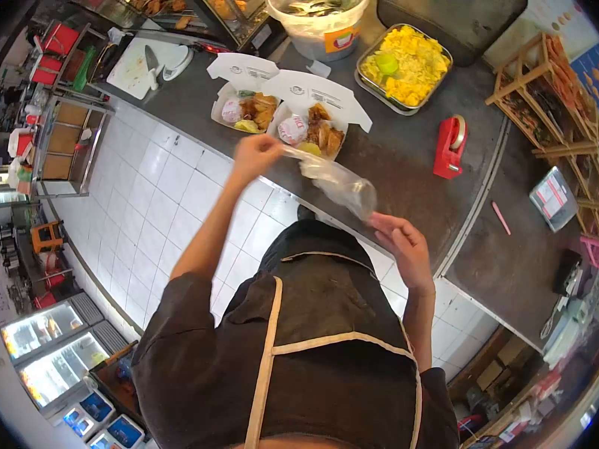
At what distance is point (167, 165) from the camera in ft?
5.174

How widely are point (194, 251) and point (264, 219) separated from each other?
3.697 ft

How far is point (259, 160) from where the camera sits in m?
0.395

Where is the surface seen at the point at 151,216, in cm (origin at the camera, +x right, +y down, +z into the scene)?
(-122.3, -6.1, 161.0)

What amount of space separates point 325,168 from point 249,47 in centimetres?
47.3

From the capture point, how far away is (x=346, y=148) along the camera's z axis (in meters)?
0.588

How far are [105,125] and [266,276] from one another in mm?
2575

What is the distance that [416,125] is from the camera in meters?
0.527

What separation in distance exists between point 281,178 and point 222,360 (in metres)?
0.501

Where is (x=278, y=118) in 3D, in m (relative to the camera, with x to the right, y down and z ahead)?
(-0.056, -0.288, 0.578)

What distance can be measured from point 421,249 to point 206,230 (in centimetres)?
35.8

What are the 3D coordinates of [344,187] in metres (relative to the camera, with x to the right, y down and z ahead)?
(0.077, -0.063, 0.385)

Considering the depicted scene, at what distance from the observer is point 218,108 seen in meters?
0.577

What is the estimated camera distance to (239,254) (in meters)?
1.547

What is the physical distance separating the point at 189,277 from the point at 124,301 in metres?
2.453

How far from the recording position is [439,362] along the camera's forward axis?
147.5 centimetres

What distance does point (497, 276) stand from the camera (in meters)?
0.528

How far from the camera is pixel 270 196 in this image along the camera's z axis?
146.2cm
